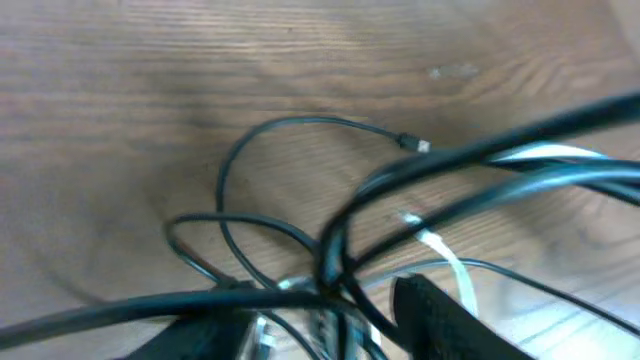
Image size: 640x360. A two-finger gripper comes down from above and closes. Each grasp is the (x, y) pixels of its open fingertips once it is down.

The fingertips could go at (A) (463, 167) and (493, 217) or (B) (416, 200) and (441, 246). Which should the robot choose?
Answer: B

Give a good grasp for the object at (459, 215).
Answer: [[423, 203], [439, 241]]

